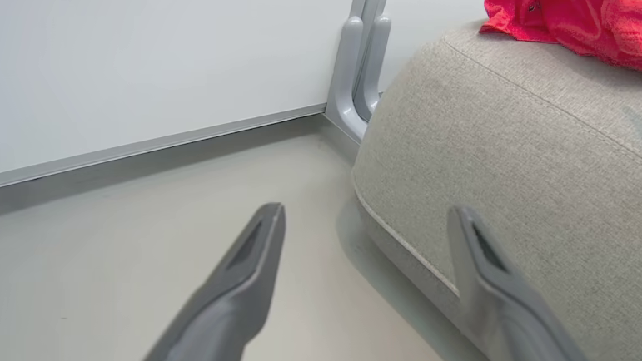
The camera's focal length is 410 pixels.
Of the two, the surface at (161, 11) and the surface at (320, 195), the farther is the surface at (320, 195).
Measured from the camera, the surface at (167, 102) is 0.563 meters away.
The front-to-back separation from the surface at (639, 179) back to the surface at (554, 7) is 0.081 meters.
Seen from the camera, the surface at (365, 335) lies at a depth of 0.492 meters.
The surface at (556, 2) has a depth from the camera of 0.364 meters.
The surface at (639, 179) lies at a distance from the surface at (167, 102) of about 0.537 meters.
